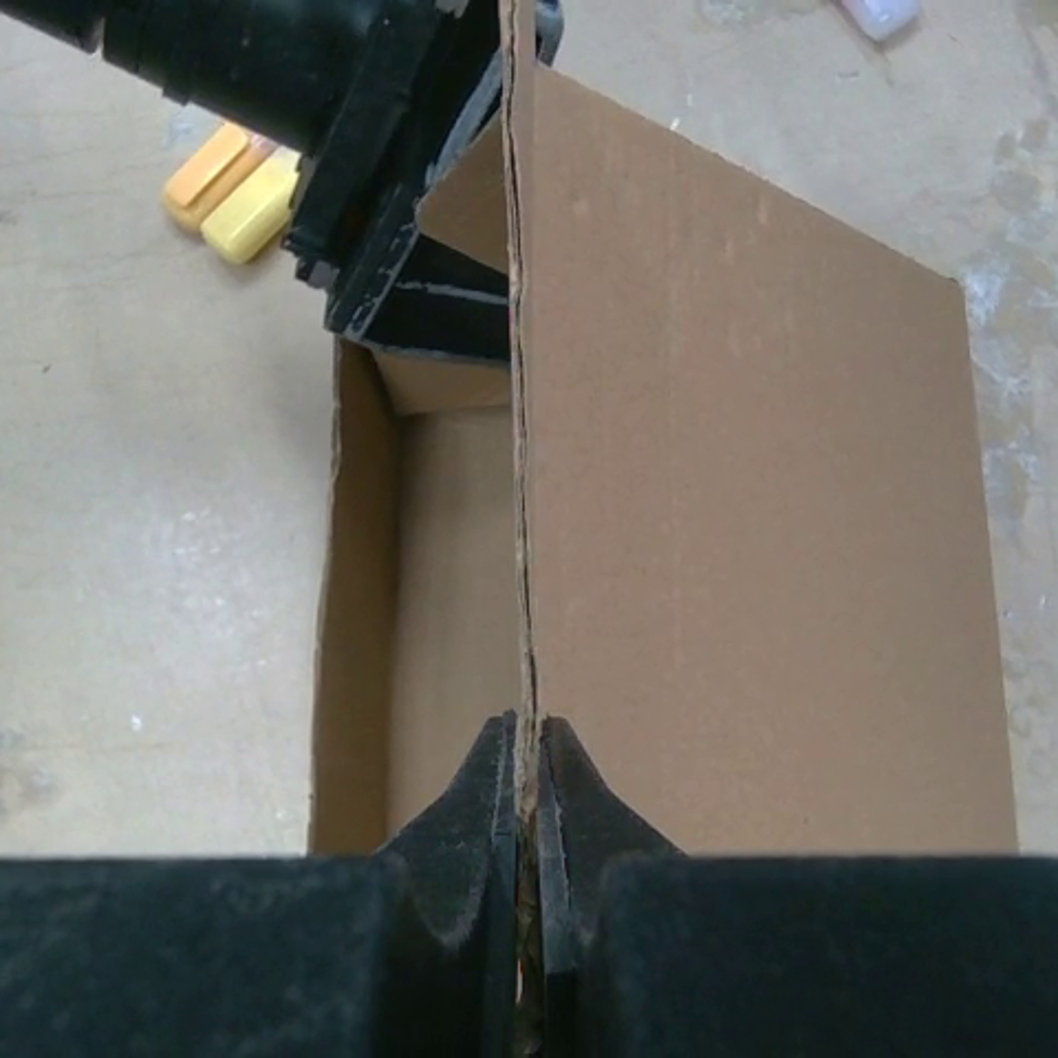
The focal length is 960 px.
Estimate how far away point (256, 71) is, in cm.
22.9
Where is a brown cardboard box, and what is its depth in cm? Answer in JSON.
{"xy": [664, 552], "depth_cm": 18.1}
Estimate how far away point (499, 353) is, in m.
0.285
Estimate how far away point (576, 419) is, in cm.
16.9
